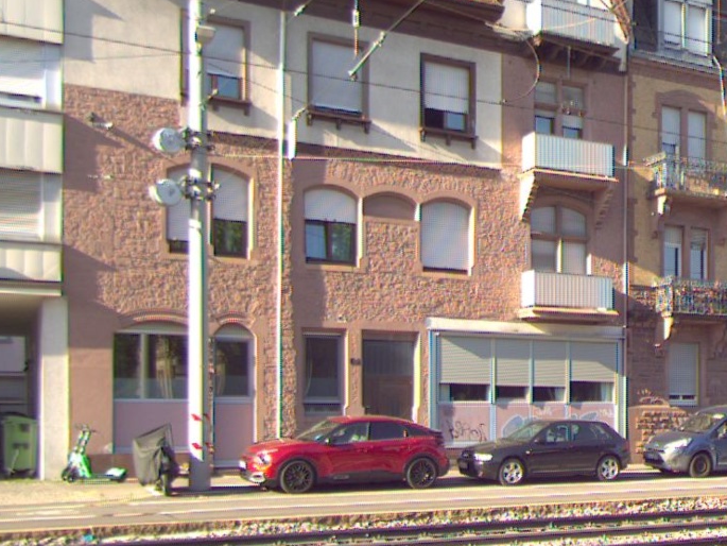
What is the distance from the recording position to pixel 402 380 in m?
27.6

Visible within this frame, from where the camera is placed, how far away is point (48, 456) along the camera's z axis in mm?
24848

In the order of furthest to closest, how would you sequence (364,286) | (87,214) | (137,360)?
(137,360) > (364,286) > (87,214)

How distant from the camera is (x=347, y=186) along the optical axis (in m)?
27.6

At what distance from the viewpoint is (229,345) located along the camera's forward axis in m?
26.9

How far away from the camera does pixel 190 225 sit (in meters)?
22.9

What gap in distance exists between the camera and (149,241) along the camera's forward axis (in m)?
25.9

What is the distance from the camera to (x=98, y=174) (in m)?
25.8

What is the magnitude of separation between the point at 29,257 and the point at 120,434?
4.15 metres

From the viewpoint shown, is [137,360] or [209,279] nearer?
[209,279]

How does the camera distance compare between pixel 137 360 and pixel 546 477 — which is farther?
pixel 137 360

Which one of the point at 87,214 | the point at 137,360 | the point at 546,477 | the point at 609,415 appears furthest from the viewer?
the point at 137,360

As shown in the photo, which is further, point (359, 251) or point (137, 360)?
point (137, 360)

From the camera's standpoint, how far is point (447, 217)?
1124 inches

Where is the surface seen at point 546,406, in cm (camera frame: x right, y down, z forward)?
(500, 352, 2869)

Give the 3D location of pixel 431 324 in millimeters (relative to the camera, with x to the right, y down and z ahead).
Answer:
(1784, 1274, 27778)

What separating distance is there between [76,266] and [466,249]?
30.9 feet

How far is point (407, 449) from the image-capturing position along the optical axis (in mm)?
22563

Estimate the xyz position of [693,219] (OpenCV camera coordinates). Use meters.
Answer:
(9.92, -1.67, 30.83)

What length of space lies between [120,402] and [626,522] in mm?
15078

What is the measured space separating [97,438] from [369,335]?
6833 mm

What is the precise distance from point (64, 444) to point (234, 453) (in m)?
4.62

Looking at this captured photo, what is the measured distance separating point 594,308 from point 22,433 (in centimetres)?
1427
